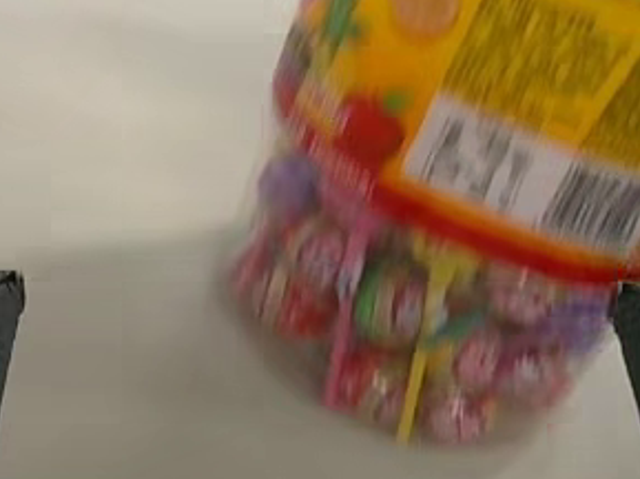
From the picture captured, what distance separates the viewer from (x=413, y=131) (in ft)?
0.692

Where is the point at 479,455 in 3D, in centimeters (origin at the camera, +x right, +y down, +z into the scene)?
(4.7, 6.5, 26.8)

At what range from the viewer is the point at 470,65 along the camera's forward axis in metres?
0.198

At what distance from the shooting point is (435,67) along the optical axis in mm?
203

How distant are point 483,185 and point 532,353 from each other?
2.36 inches

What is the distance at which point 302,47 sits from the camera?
0.236 metres

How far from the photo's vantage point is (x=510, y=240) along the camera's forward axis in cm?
21.7

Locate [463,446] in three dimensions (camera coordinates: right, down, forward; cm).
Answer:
(4.2, 6.1, 26.4)

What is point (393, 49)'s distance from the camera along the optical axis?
0.681ft

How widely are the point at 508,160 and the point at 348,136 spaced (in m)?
0.040

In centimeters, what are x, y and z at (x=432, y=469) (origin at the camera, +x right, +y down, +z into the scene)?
(3.2, 6.7, 25.8)

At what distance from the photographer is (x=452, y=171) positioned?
21.1 cm

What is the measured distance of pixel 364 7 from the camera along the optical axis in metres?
0.211

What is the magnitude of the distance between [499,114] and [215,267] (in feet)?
0.436

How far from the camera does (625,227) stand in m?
0.215
